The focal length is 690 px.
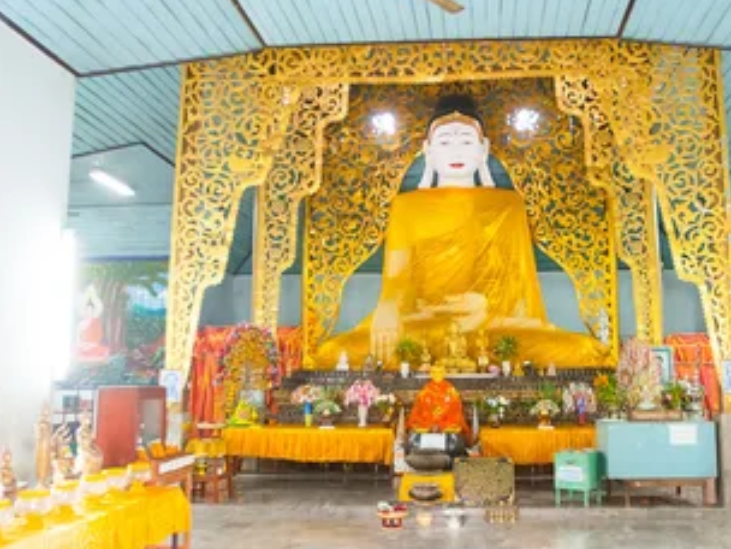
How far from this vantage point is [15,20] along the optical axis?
553 cm

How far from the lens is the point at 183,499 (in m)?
4.98

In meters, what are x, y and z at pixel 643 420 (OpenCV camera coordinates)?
(2.92, 1.52, 6.93)

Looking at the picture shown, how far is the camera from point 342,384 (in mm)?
9499

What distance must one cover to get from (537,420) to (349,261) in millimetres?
3951

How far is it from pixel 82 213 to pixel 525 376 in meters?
9.75

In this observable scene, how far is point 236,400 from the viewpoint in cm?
906

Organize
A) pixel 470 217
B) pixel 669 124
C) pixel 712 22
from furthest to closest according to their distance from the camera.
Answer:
pixel 470 217 → pixel 669 124 → pixel 712 22

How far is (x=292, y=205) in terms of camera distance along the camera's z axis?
9.18m

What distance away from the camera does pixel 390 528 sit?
649 cm

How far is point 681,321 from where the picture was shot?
14.9m

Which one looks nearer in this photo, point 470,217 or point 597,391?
point 597,391

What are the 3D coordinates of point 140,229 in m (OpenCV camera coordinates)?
(-4.72, -0.94, 15.13)

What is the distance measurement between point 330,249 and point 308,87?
4.06 meters

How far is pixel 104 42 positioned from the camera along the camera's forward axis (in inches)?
236

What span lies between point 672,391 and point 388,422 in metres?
3.46

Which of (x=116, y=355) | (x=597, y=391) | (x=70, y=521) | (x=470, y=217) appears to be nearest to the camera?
(x=70, y=521)

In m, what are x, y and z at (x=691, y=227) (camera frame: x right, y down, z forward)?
(3.20, -0.46, 6.46)

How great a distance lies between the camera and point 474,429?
809 centimetres

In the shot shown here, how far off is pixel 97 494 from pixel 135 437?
1.38m

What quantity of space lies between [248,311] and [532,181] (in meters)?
8.46

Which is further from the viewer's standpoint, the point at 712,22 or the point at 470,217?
the point at 470,217

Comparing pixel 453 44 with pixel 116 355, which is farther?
pixel 116 355
